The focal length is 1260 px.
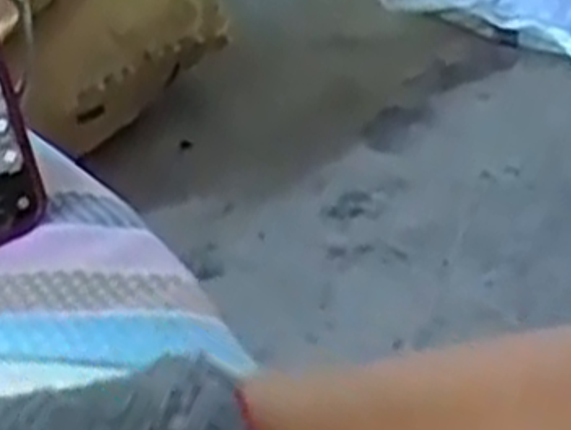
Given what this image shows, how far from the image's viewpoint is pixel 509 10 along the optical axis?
227.6 cm

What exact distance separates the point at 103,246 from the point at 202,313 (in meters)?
0.05

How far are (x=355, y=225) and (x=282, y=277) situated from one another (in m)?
0.14

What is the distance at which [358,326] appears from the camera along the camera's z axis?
1704 mm

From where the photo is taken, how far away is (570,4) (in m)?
2.27

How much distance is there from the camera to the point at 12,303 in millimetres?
435

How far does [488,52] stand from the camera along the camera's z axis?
2270mm

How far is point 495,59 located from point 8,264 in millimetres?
1902

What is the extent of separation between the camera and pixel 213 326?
428 mm

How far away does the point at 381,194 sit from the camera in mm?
1911

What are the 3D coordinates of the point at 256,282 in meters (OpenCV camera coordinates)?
(-0.042, 0.097, 1.815)

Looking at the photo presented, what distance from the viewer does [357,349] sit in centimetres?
168.1

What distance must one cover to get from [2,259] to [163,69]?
1.64 meters

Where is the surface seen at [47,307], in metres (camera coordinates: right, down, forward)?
(-0.082, 0.032, 0.431)

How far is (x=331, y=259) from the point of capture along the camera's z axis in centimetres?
181.8

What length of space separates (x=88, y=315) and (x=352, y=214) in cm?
146.7

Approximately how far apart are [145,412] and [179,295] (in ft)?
0.65

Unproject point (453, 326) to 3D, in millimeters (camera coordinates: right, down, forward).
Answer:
(226, 151, 1714)

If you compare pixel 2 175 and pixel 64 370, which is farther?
pixel 2 175
